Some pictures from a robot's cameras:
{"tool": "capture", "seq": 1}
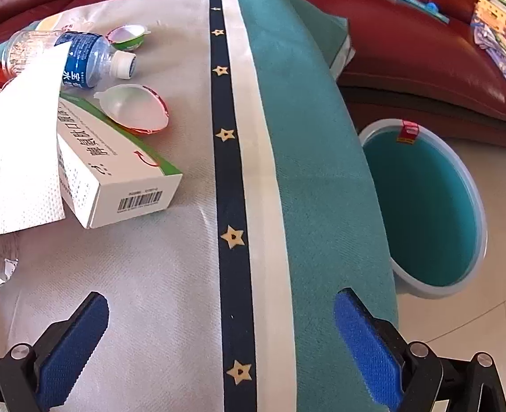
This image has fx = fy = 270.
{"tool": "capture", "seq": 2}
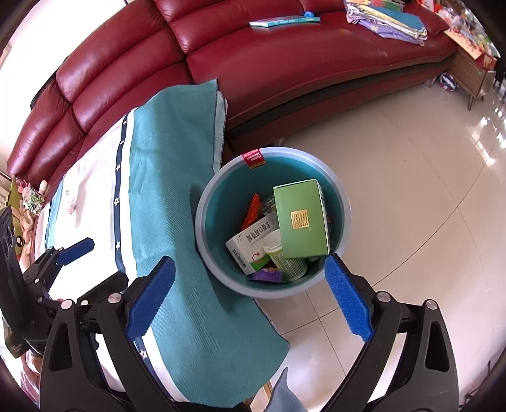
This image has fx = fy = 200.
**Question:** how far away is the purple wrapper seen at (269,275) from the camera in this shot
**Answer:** 11.7 inches

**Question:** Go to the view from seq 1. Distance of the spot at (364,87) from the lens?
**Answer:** 22.3 inches

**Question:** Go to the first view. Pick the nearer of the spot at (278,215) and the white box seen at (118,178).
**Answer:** the white box seen at (118,178)

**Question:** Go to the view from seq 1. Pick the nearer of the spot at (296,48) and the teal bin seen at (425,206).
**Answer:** the spot at (296,48)

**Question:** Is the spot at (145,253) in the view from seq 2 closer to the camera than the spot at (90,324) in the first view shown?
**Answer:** no

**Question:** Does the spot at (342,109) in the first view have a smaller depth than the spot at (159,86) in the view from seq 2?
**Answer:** yes

